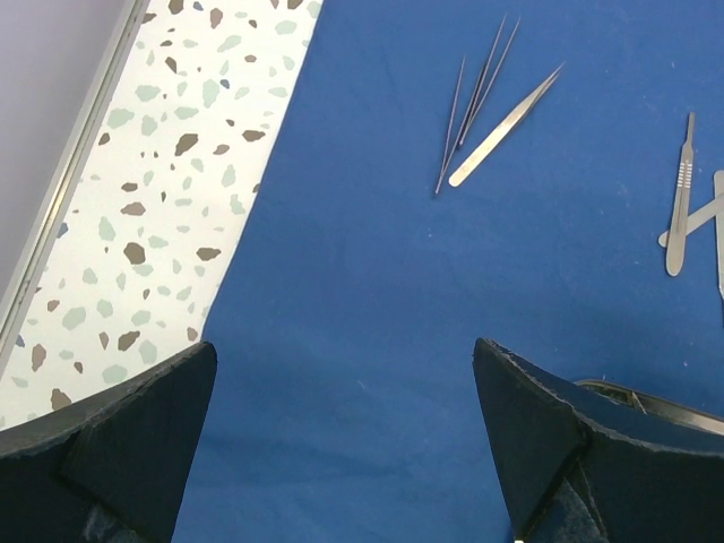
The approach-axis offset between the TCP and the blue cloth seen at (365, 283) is 141 mm.
